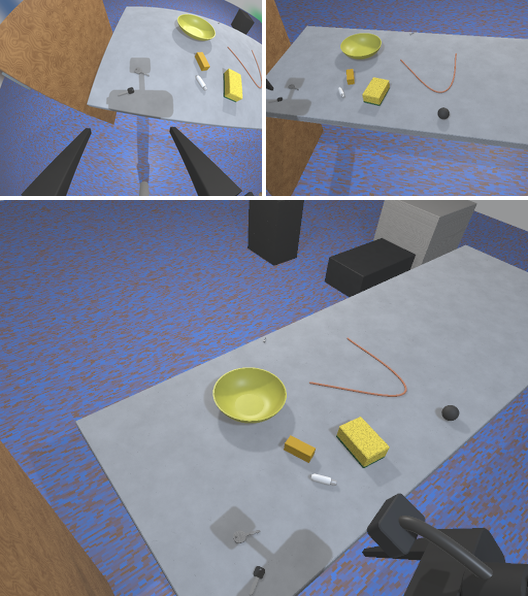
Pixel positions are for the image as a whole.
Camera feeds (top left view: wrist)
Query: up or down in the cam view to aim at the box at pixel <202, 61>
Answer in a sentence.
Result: I'd say up.
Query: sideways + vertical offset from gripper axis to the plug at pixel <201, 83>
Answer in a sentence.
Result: Shift 0.229 m right and 0.032 m up.
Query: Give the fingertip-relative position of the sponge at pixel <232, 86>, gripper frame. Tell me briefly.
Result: Roughly 0.339 m right, 0.039 m up and 0.143 m forward.
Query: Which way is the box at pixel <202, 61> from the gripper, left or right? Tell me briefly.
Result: Right, that's it.
